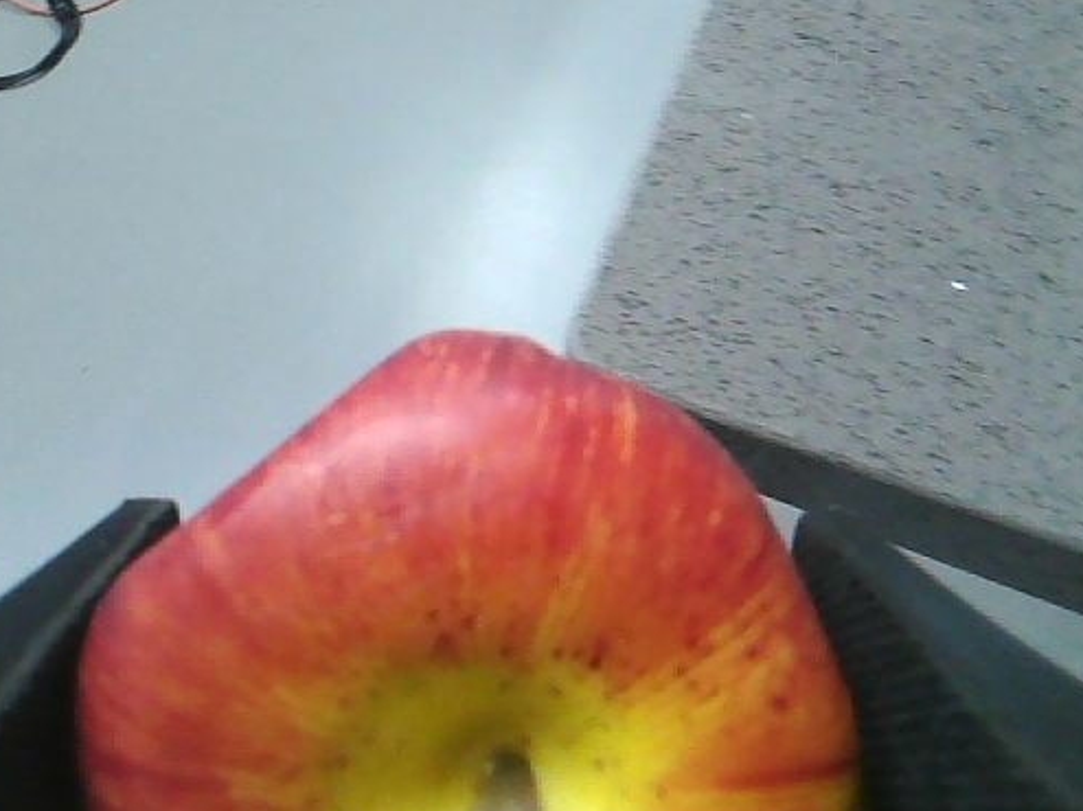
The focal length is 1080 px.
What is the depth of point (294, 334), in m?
1.31
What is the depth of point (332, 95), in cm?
150.3
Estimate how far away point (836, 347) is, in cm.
32.7
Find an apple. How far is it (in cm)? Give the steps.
Location: (492, 625)
Endpoints: (101, 601), (810, 601)
Size in the image = 810 - 101 = 709 px
Actual size ~ 6.2 cm
Depth = focal length * actual size / size in the image = 1080 * 6.2 / 709 = 9.4 cm
